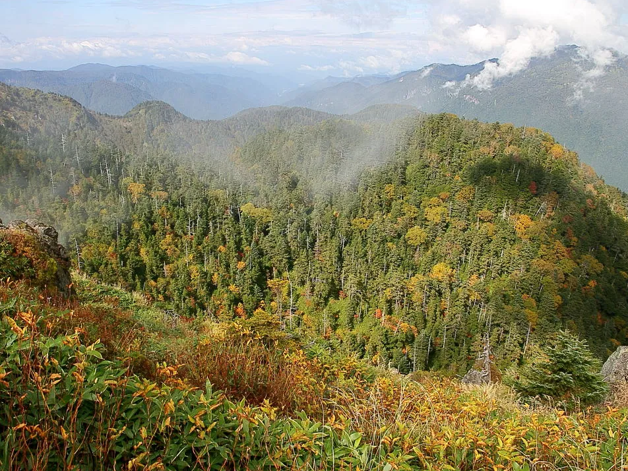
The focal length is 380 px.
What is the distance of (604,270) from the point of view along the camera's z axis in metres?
68.1

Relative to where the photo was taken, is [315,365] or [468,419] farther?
[315,365]

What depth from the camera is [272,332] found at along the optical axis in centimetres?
649

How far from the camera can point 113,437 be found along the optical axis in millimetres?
2334

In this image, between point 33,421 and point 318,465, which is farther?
point 318,465

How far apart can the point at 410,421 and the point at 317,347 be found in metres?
3.05

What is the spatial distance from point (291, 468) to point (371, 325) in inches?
2695

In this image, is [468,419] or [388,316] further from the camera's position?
[388,316]

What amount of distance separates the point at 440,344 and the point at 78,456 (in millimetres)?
66150

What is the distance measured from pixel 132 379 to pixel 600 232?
9299cm

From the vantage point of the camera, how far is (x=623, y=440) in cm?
375

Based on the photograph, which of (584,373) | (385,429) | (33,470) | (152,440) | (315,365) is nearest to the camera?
(33,470)

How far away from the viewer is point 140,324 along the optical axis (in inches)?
322

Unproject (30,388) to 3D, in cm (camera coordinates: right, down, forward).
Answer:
(-184, 100, 250)

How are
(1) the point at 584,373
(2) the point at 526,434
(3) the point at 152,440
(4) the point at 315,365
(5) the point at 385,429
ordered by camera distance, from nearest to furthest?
(3) the point at 152,440 < (5) the point at 385,429 < (2) the point at 526,434 < (4) the point at 315,365 < (1) the point at 584,373

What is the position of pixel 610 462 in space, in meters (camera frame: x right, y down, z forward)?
(2.63, 2.01, 3.26)

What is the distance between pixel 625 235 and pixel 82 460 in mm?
100907

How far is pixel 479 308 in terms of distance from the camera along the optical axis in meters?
63.9

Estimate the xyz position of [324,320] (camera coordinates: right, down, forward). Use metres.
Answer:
(2.11, 16.80, 74.39)

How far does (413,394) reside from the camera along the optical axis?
4.85 metres

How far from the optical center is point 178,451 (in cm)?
265

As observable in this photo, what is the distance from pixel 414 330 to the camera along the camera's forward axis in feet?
213

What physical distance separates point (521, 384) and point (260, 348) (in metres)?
10.4
